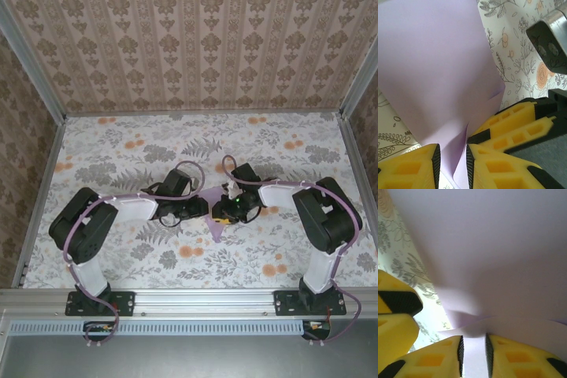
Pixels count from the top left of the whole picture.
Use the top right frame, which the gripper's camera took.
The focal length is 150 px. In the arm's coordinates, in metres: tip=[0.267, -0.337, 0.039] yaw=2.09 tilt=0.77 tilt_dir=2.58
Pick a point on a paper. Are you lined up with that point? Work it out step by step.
Paper: at (426, 67)
Spot straight below the gripper: (433, 139)
Offset right in the picture ≈ -0.005 m
Offset up in the picture ≈ 0.051 m
Picture right, in the arm's axes = (cos(yaw), sin(yaw)) = (cos(2.09), sin(2.09)) = (-0.496, 0.868)
Picture up, in the arm's axes = (-sin(yaw), cos(yaw)) = (-0.868, -0.496)
Move = offset right · picture right + offset up · picture up = -0.005 · (-0.496, 0.868) + 0.051 · (-0.868, -0.496) = (-0.042, -0.030) m
Goal = tip + move = (0.267, -0.337) + (-0.042, -0.030) = (0.225, -0.367) m
Length of the move = √((-0.042)² + (-0.030)²) = 0.052 m
Lined up (within 0.02 m)? 0.052 ≥ 0.02, so no
